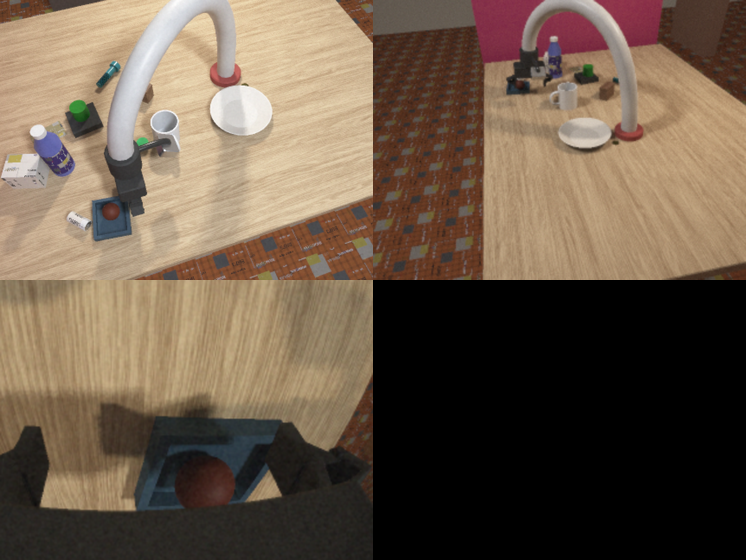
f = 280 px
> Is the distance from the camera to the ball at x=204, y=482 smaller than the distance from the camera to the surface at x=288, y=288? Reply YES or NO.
NO
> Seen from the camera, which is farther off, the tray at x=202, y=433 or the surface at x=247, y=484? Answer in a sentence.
The surface at x=247, y=484 lies farther out.
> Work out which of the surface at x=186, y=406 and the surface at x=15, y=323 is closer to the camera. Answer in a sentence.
It's the surface at x=15, y=323.
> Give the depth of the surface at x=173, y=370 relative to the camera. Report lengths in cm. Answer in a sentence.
That's 14.4 centimetres.
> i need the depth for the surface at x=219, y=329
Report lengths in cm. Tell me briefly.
Looks like 13.5 centimetres.
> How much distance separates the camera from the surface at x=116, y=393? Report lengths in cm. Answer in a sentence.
It's roughly 14.5 centimetres from the lens.
